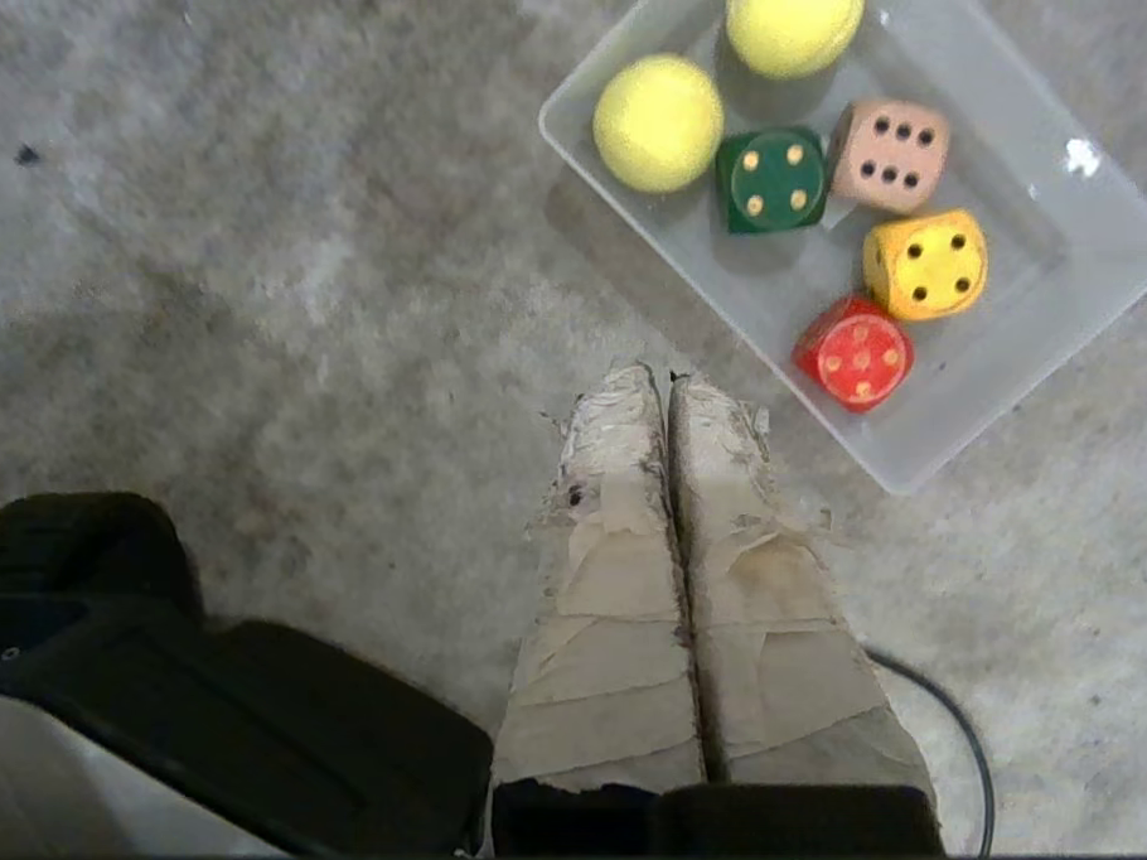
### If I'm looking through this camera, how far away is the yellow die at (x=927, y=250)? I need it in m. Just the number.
0.400

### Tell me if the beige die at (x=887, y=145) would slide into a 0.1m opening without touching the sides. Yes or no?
yes

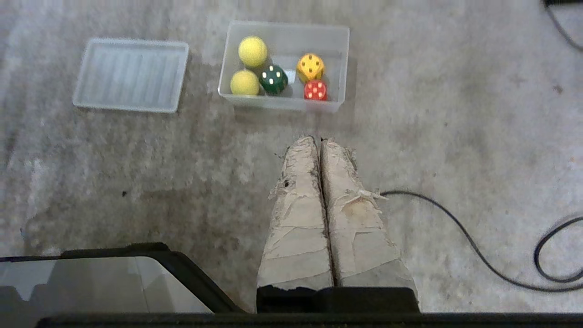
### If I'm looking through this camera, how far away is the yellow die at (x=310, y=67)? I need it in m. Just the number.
0.627

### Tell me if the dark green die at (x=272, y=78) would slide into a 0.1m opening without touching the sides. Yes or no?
yes

